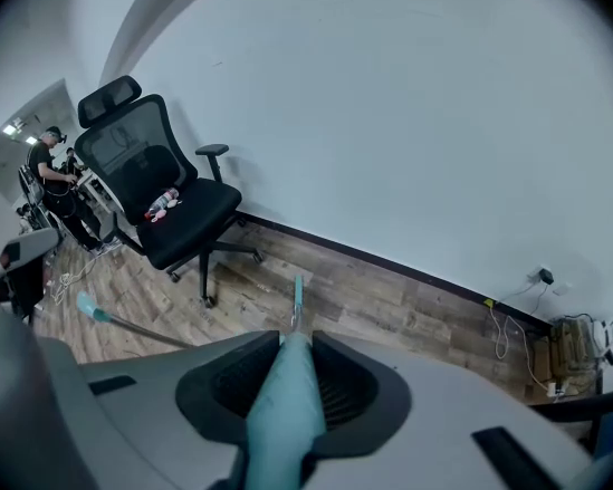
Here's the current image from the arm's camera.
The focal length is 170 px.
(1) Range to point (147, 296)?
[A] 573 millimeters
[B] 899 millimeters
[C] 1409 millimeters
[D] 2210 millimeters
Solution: B
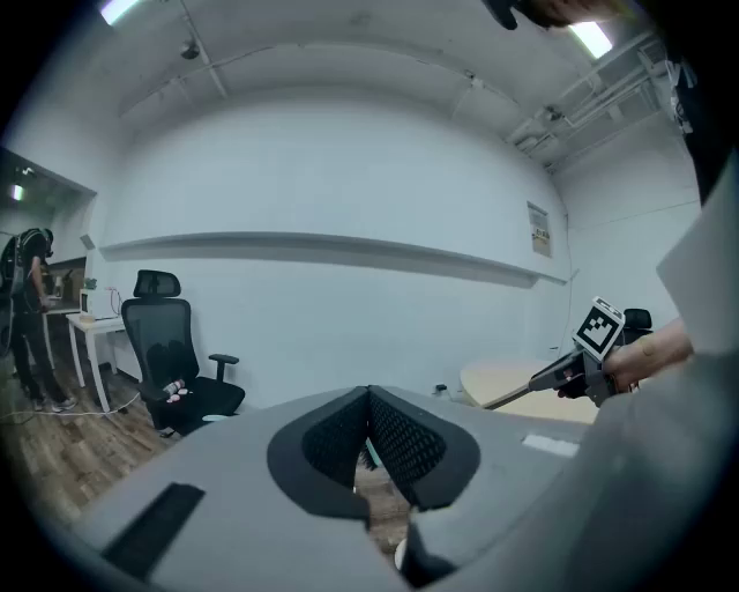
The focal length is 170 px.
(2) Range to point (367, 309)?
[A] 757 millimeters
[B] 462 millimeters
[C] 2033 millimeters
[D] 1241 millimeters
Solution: D
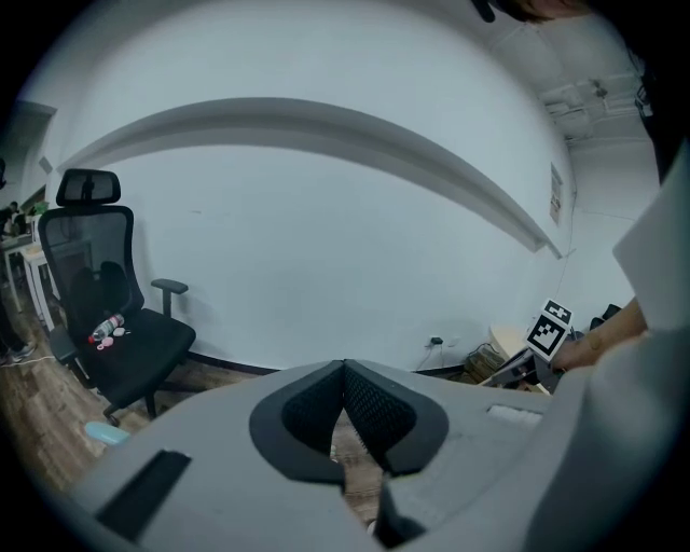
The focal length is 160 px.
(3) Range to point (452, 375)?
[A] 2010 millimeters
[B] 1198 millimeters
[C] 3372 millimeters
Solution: B
